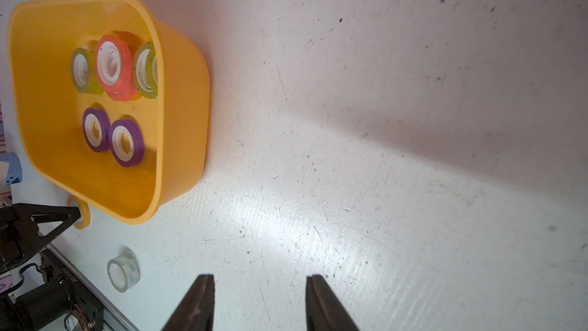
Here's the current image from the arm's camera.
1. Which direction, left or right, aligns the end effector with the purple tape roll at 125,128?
left
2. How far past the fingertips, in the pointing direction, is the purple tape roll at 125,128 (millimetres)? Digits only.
183
